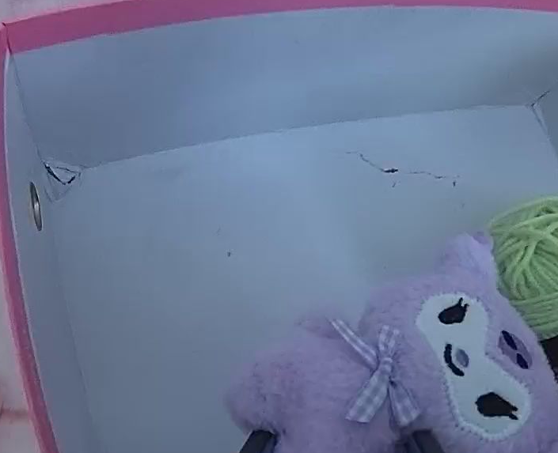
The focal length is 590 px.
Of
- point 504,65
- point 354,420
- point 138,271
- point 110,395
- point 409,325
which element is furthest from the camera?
point 504,65

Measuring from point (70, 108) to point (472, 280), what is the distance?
0.15 meters

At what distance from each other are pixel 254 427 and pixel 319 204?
0.504 feet

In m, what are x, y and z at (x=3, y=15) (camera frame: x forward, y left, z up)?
(0.261, 0.138, 0.109)

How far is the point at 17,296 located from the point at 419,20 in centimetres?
17.4

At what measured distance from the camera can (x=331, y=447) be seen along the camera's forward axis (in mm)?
132

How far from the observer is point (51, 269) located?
218mm

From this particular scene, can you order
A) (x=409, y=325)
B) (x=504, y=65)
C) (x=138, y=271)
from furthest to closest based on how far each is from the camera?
(x=504, y=65)
(x=138, y=271)
(x=409, y=325)

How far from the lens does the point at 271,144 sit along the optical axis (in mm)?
287

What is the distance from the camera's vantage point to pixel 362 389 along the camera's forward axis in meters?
0.14

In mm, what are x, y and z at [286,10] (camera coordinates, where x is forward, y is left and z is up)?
(194, -1, 74)

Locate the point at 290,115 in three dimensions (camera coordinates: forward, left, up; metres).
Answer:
(0.276, -0.005, 0.052)

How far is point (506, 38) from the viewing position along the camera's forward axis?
24.6 centimetres

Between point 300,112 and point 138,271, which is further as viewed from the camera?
point 300,112

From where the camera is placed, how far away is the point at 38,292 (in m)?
0.17

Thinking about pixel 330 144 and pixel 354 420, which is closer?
pixel 354 420

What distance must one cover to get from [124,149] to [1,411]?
12.6 centimetres

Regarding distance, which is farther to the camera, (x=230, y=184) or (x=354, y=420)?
(x=230, y=184)

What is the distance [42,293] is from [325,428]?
0.10 m

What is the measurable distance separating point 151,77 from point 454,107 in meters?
0.18

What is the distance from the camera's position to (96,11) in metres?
0.17

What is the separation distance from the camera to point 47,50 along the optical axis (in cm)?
17.2

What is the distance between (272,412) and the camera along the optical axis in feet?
0.46
